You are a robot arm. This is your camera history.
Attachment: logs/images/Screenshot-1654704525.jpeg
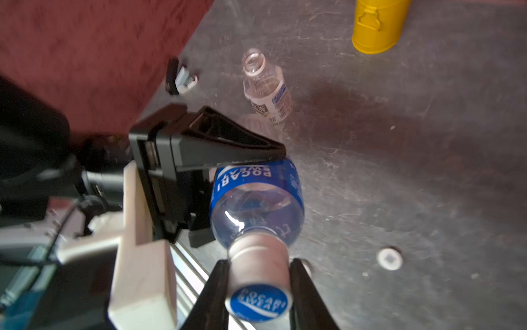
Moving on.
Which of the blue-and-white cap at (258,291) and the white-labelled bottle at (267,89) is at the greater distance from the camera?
the white-labelled bottle

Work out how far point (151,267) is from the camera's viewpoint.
around 0.082 metres

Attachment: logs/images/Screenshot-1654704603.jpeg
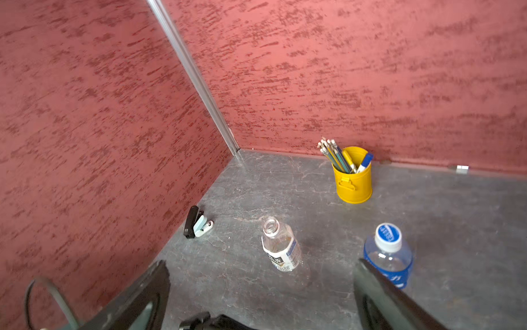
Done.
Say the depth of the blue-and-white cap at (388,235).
around 0.268 metres

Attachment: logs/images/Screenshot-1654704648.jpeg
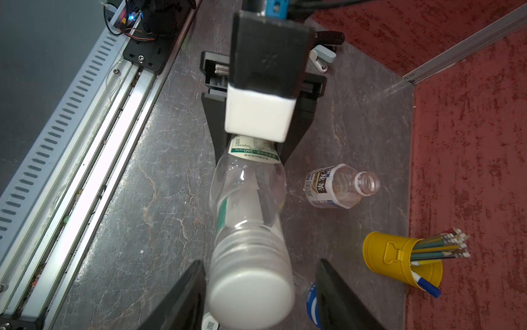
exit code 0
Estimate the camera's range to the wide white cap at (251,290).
around 0.081 metres

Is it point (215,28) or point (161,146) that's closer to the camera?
point (161,146)

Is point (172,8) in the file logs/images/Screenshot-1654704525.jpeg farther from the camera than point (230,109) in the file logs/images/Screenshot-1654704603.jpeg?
no

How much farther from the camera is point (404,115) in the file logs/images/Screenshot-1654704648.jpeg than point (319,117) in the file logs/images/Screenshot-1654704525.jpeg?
0.220 metres

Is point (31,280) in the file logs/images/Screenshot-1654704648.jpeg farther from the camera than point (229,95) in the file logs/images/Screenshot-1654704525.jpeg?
no

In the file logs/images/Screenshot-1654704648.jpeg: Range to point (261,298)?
around 0.083 metres

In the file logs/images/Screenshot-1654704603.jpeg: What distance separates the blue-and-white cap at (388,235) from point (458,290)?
around 0.237 metres

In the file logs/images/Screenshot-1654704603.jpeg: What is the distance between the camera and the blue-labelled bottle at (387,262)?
around 0.282 metres

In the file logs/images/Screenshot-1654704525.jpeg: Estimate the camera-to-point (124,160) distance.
around 0.139 metres

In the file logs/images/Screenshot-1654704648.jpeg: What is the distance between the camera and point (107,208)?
around 0.323 metres

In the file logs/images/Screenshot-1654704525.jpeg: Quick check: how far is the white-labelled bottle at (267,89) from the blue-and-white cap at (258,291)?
around 0.238 metres

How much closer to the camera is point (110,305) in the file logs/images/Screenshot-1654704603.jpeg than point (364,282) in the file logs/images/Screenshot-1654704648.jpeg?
0.410 metres

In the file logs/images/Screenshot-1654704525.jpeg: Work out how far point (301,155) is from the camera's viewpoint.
around 0.409 metres

